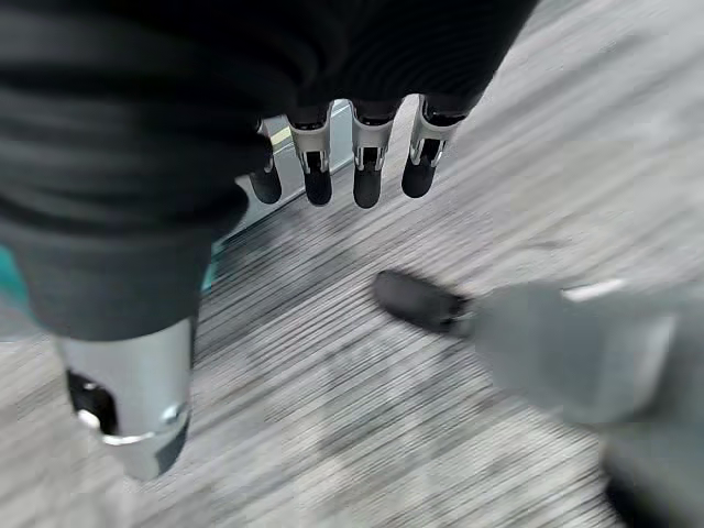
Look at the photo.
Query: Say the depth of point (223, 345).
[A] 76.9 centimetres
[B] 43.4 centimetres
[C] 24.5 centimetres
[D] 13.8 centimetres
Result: B
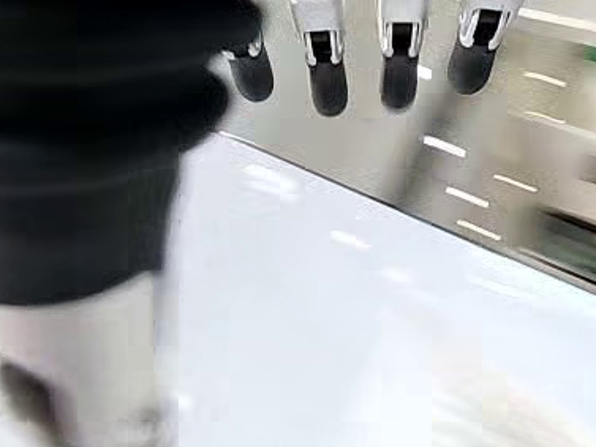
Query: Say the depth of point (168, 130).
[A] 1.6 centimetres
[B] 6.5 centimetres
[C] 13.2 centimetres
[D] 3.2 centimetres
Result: B
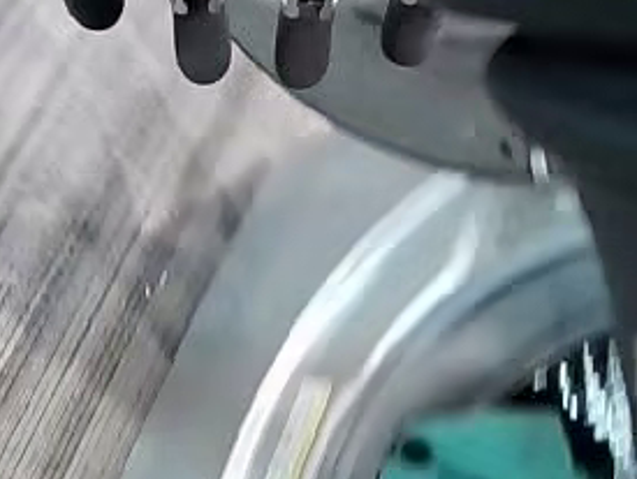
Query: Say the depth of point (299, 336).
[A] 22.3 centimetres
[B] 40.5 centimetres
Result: B
